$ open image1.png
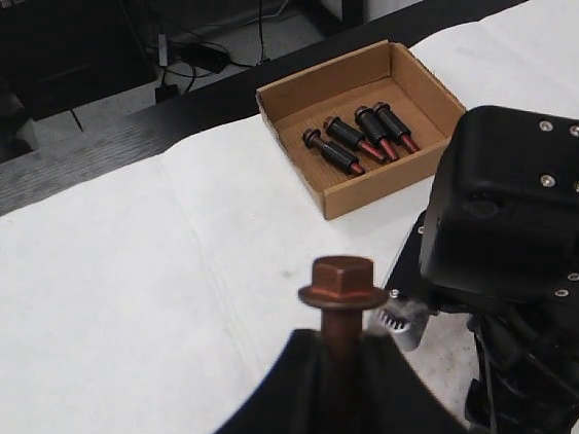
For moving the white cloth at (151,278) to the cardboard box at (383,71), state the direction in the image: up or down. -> up
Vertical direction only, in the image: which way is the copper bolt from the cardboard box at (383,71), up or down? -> down
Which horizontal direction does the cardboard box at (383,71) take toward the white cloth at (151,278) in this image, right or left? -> left
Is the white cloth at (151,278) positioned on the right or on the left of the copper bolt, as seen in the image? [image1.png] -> left
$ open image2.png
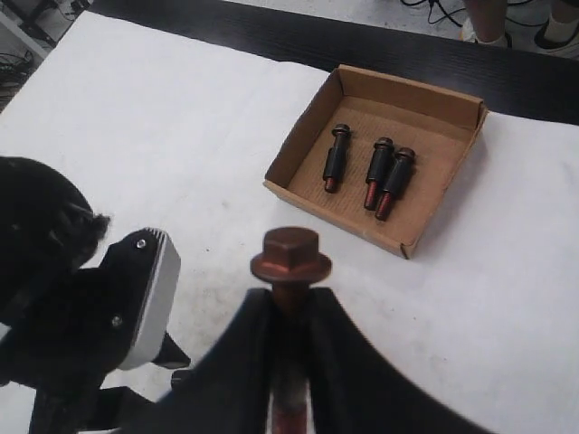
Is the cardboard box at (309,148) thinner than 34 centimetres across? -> yes
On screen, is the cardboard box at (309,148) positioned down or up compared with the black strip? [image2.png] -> down
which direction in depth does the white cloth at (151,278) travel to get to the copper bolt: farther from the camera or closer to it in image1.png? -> closer
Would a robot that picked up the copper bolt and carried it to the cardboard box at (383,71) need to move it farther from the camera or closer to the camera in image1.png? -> farther
